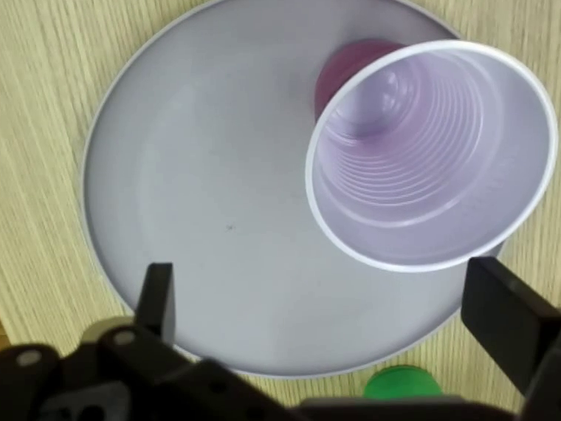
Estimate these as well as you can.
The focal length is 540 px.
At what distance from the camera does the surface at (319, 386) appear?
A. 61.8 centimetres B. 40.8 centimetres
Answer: B
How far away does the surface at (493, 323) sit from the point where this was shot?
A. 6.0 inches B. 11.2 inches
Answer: A
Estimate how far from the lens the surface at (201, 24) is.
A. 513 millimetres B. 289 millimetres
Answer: B
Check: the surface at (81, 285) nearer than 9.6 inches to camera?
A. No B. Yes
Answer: A
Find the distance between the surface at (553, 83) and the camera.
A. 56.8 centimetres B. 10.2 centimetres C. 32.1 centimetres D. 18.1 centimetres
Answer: C
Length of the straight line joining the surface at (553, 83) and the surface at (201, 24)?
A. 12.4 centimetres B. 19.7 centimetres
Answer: B
